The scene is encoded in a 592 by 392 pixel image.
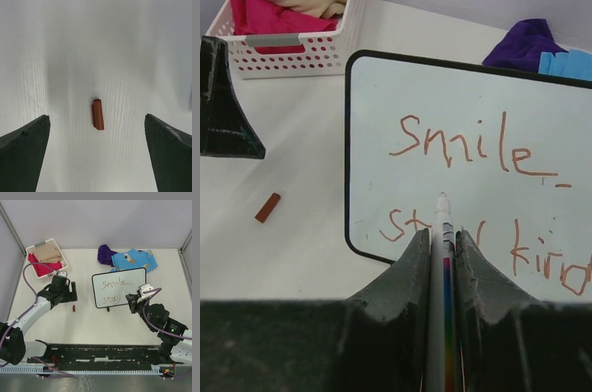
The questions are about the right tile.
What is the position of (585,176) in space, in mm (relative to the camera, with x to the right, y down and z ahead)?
(153, -16, 267)

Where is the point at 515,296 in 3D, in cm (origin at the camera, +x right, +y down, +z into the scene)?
(2.7, 2.3, 7.7)

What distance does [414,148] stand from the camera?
12.64 inches

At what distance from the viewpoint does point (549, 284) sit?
0.31 m

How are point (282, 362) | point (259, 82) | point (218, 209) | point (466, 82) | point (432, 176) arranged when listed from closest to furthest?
point (282, 362)
point (466, 82)
point (432, 176)
point (218, 209)
point (259, 82)

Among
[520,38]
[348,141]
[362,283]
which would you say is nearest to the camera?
[348,141]

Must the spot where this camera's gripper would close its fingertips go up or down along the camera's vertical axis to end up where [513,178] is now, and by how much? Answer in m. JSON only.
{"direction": "up", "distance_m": 0.032}

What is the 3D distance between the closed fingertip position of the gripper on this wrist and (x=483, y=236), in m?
0.19

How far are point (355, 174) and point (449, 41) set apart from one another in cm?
39.0

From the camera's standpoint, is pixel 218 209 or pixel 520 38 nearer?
pixel 218 209

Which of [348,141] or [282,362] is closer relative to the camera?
[282,362]

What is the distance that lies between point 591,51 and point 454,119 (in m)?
0.44

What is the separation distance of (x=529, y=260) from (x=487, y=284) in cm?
25.1

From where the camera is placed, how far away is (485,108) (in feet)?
0.92

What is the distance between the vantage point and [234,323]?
3.6 centimetres

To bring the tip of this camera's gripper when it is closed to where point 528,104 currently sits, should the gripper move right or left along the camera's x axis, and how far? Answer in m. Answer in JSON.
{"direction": "right", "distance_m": 0.084}

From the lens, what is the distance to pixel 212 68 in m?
0.32

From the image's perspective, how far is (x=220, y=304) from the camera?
0.04m

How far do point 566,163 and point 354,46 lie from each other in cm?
47.1

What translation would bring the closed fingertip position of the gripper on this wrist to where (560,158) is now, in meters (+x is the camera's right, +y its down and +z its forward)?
(0.113, -0.048, 0.122)

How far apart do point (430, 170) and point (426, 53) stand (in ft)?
1.20

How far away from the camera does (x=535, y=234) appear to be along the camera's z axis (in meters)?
0.30

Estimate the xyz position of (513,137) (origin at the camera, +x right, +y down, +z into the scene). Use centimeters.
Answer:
(9.7, -4.9, 28.0)

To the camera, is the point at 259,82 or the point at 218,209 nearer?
the point at 218,209

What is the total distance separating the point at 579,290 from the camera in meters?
0.30

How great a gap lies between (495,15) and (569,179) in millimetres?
476

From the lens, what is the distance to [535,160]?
0.28m
